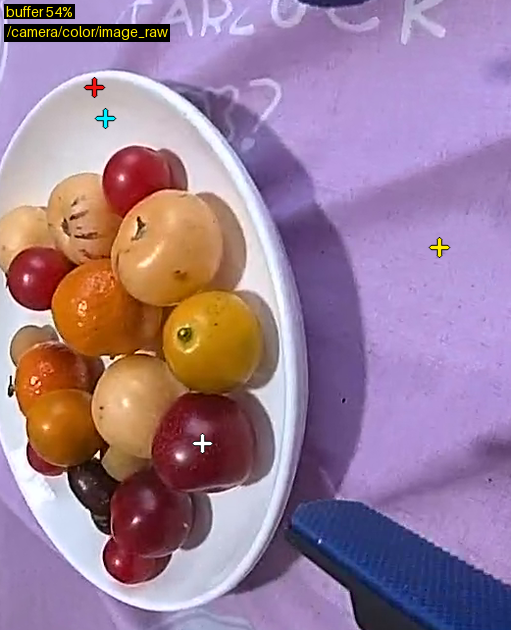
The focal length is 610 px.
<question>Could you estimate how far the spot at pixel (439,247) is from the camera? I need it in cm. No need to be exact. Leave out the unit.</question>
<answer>19</answer>
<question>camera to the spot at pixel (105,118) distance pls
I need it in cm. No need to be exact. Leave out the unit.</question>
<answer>27</answer>
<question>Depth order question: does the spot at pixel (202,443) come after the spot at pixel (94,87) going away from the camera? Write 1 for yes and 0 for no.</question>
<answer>0</answer>
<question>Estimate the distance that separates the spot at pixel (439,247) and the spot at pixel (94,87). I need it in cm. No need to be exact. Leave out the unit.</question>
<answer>17</answer>
